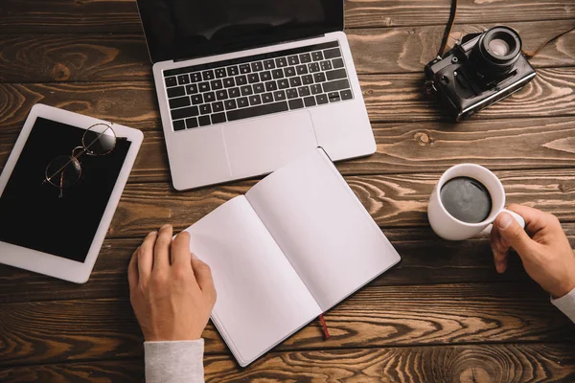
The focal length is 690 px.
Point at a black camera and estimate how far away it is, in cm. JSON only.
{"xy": [479, 72], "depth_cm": 100.8}
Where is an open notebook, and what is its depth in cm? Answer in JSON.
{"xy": [287, 254], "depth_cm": 99.2}
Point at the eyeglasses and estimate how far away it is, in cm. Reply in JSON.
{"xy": [71, 163], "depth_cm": 101.7}
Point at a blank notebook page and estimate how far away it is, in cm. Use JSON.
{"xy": [249, 281], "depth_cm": 97.9}
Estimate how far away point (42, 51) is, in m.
1.082
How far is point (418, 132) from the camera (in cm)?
105.6
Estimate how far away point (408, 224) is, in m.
1.023
